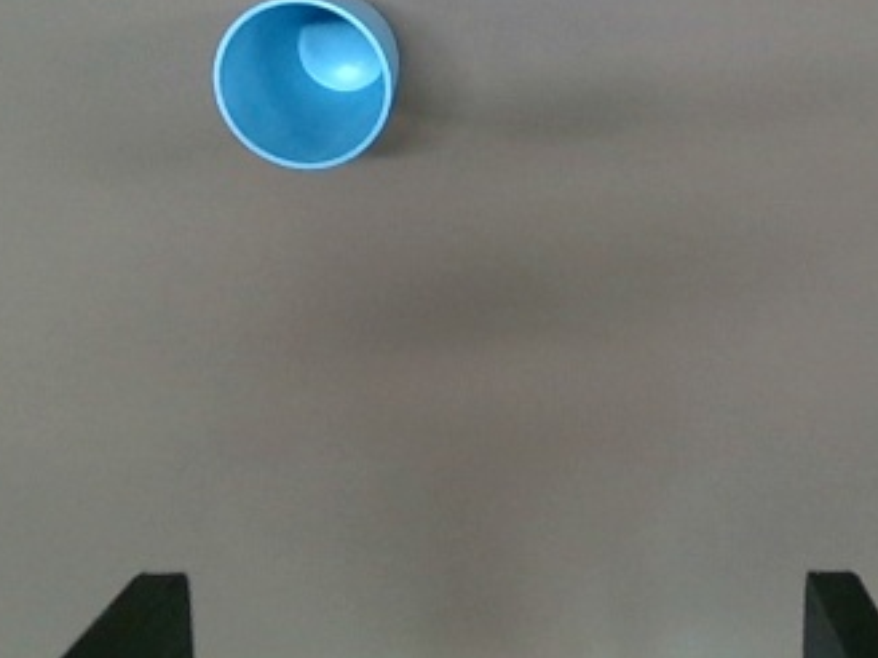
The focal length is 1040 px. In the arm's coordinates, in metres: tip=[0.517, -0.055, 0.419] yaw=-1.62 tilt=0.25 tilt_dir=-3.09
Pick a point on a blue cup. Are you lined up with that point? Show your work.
Blue cup: at (306, 68)
Going straight down, the gripper lands at: (526, 61)
Error right in the image ~ -0.117 m
Error up in the image ~ 0.000 m
Image right, in the arm's axes = (cos(yaw), sin(yaw)) = (cos(-1.62), sin(-1.62)) = (-0.049, -0.999)
Image up, in the arm's axes = (-sin(yaw), cos(yaw)) = (0.999, -0.049)
Move = error right * image right + error up * image up = -0.117 * (-0.049, -0.999) + 0.000 * (0.999, -0.049) = (0.006, 0.117) m
Goal = tip + move = (0.517, -0.055) + (0.006, 0.117) = (0.523, 0.062) m
Length of the move = sqrt(0.006**2 + 0.117**2) = 0.117 m
Lined up (within 0.02 m)? 0.117 >= 0.02, so no
